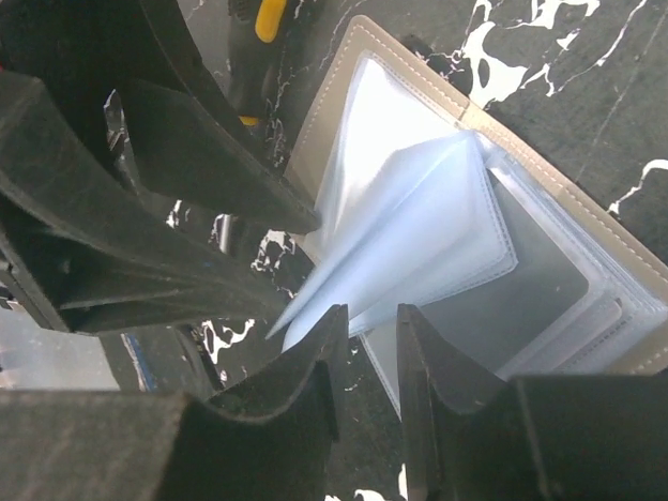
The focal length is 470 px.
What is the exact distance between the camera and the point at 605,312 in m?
0.14

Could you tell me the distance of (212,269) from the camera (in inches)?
6.09

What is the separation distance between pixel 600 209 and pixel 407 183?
0.07 m

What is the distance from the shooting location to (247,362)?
281mm

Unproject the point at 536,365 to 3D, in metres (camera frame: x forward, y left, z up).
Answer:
(0.154, -0.070, -0.040)

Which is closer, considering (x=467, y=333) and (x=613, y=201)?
(x=613, y=201)

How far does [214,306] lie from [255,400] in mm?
109

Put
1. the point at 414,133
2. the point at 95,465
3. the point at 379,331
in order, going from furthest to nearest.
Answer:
1. the point at 379,331
2. the point at 414,133
3. the point at 95,465

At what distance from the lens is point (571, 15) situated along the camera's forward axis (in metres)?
0.14

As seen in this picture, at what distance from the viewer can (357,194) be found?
7.82 inches

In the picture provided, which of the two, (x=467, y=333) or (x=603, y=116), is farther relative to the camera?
(x=467, y=333)

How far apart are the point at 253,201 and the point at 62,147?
0.09 meters

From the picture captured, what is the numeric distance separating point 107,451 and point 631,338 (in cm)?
14.7

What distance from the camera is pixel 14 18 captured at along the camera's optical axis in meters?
0.11

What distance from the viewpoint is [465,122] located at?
0.546 ft

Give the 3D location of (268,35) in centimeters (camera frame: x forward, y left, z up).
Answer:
(21.7, 3.0, 9.9)

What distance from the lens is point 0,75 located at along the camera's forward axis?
10.2cm

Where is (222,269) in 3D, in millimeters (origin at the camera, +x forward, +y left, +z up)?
(158, 37, -6)

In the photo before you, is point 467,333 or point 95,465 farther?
point 467,333

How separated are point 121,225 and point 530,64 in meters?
0.14

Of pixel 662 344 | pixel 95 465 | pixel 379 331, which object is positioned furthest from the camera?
pixel 379 331

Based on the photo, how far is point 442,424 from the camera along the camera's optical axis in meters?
0.06

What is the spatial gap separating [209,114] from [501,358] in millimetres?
136
